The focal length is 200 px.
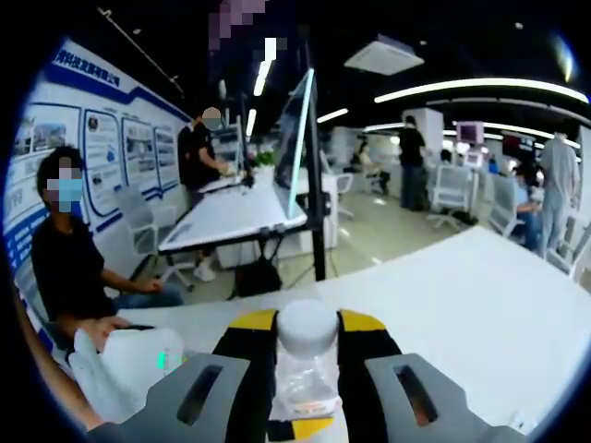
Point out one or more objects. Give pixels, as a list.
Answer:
- seated person [69, 268]
- green light [162, 360]

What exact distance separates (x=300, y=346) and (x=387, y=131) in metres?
5.162

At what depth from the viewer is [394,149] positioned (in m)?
3.972

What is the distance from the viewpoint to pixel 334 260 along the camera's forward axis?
1864 mm

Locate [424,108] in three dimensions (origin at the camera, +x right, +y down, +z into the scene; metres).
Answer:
(3.034, -2.956, 3.661)

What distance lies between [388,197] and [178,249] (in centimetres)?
421.1

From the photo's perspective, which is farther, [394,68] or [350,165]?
[350,165]

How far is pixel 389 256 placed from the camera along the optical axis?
1.836m

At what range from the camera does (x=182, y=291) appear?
139.1 centimetres

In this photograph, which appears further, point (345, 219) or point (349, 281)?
point (345, 219)

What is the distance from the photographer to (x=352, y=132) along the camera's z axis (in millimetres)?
4305

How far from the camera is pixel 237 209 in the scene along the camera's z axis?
1.376 feet

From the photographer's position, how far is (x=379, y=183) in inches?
153.27

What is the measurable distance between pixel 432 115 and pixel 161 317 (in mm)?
5769

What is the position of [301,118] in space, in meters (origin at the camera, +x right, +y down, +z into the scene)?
(-0.006, -0.153, 0.255)

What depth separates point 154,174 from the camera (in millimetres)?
2417

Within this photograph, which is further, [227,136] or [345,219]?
[227,136]

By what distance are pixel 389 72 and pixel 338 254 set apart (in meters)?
3.017
